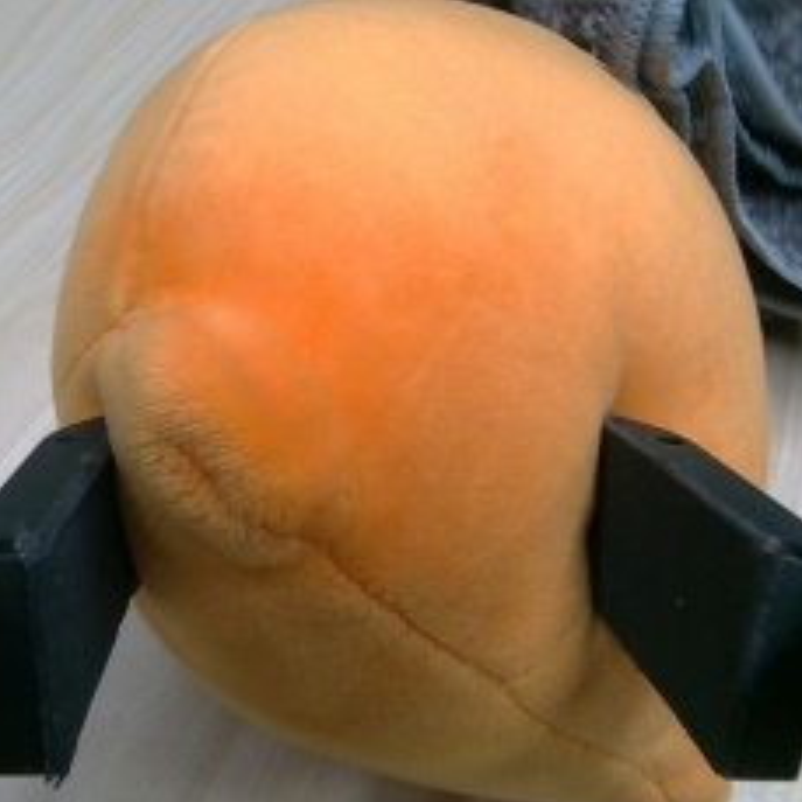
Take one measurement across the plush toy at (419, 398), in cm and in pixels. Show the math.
Real span ≈ 9.9 cm
Edge pixels: (53, 356), (766, 439)
Span in pixels = √((766 - 53)² + (439 - 356)²) = 718 px
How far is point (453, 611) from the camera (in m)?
0.09
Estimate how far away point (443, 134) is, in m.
0.09
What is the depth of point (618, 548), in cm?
8.8
